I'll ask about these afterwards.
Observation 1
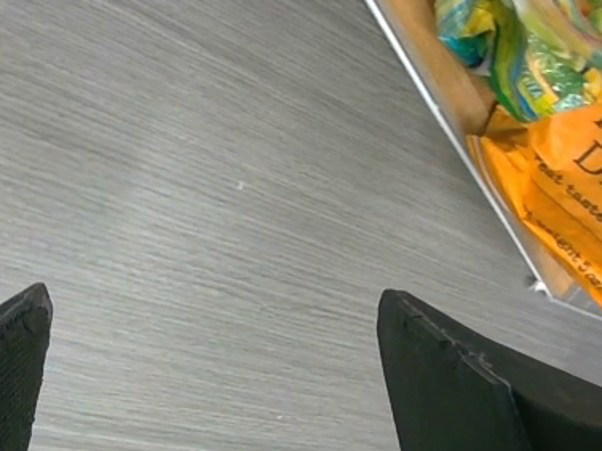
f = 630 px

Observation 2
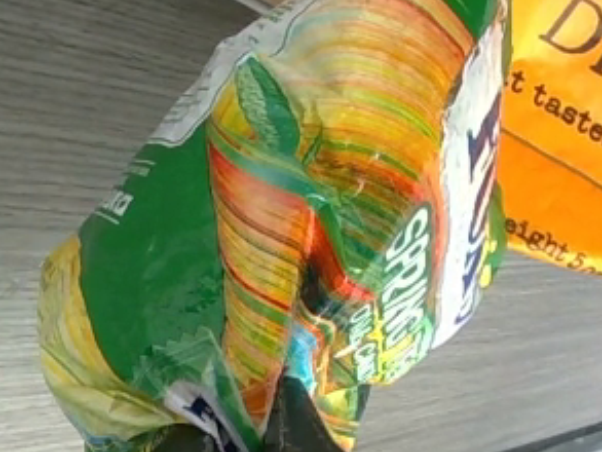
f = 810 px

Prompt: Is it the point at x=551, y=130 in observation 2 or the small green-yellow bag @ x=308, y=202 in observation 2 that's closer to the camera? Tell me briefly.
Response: That would be the small green-yellow bag @ x=308, y=202 in observation 2.

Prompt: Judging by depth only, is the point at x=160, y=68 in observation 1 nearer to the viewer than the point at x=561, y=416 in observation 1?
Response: no

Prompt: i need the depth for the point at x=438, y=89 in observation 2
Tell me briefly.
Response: Roughly 12.7 cm from the viewpoint.

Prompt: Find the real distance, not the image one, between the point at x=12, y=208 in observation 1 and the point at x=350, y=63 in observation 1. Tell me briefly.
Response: They're about 18.4 cm apart.

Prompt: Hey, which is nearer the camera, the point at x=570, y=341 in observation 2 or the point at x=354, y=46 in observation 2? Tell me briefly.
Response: The nearer one is the point at x=354, y=46 in observation 2.

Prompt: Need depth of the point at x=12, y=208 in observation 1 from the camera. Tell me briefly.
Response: The point at x=12, y=208 in observation 1 sits about 25.8 cm away.

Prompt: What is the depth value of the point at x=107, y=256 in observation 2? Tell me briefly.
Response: Depth: 12.6 cm.

